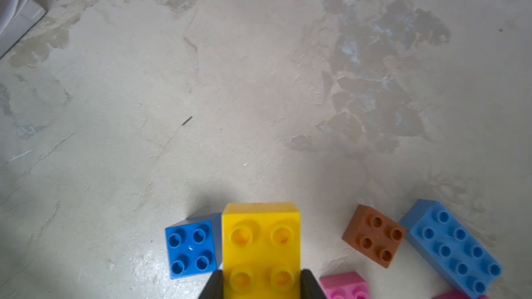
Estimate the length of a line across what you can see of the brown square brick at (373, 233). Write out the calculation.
True span ≈ 3.1 cm
Edge pixels: (362, 253), (385, 216)
Span in the image = √((385 - 362)² + (253 - 216)²) = 44 px
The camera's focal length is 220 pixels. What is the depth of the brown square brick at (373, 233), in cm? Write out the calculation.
Distance = focal length × true span / span in the image = 220 × 3.1 / 44 = 15.5 cm
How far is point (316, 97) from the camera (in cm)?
19.8
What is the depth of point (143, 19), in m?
0.208
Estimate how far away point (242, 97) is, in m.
0.199
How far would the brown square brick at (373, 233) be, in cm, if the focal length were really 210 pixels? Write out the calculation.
Distance = focal length × true span / span in the image = 210 × 3.1 / 44 = 14.8 cm
